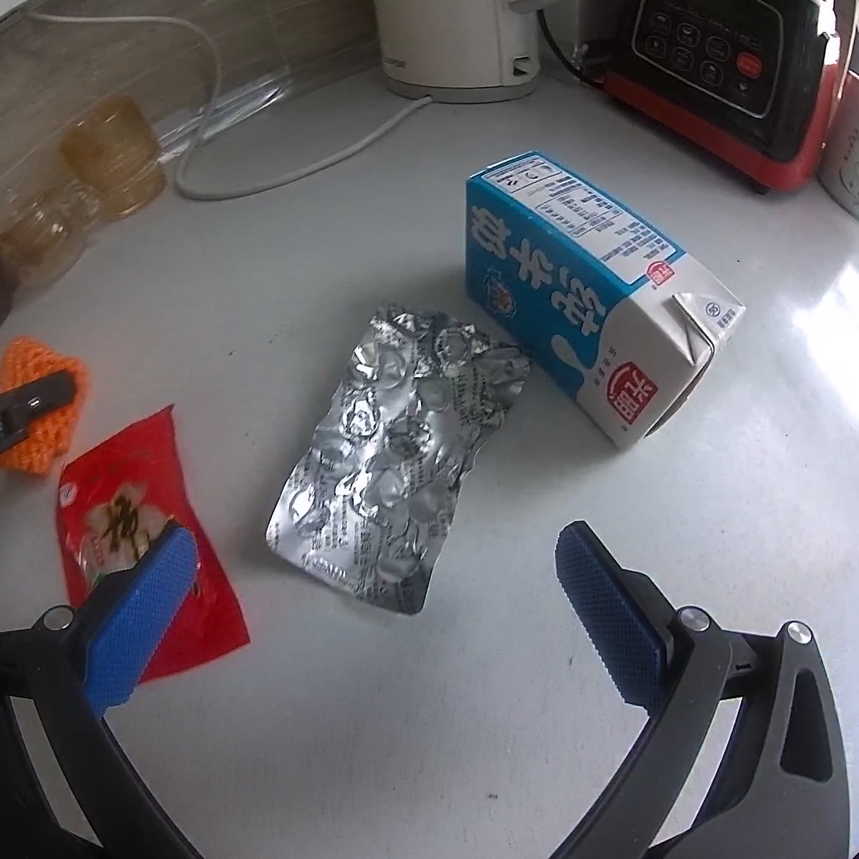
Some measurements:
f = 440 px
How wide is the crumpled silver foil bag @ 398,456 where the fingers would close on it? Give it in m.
approx. 0.055m

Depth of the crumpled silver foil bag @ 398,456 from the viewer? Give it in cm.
approx. 16.6cm

